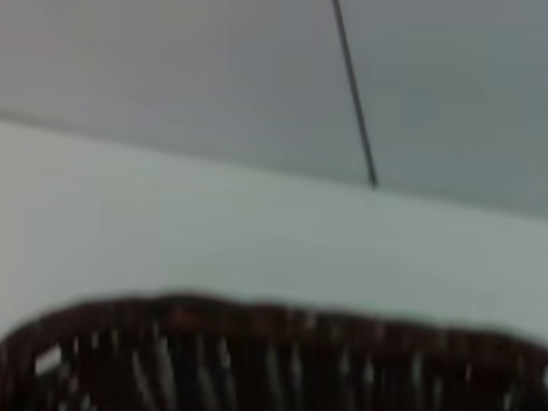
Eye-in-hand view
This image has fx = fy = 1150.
Is the spot at pixel (x=451, y=214) in excess of 100 centimetres from the lens?
=> nope
Let me know the depth of the spot at pixel (x=413, y=0). (Unit: centimetres)
=> approximately 44.0 centimetres
Give the 3D distance separating the spot at pixel (x=307, y=158) and the spot at pixel (x=61, y=282). (Unit: centimetres)
=> approximately 12.8 centimetres
Please compute the straight-line distance between the spot at pixel (x=413, y=0) and the spot at pixel (x=177, y=181). (Unit: centimetres)
=> approximately 19.2 centimetres
Could you estimate how far the spot at pixel (x=467, y=94) is from the camera? (Unit: centimetres)
=> approximately 46.7 centimetres
hey which is further back, the spot at pixel (x=402, y=99) or the spot at pixel (x=177, y=181)
=> the spot at pixel (x=177, y=181)
Distance, the spot at pixel (x=451, y=214) to the spot at pixel (x=467, y=94)? (Unit: centimetres)
=> approximately 8.8 centimetres
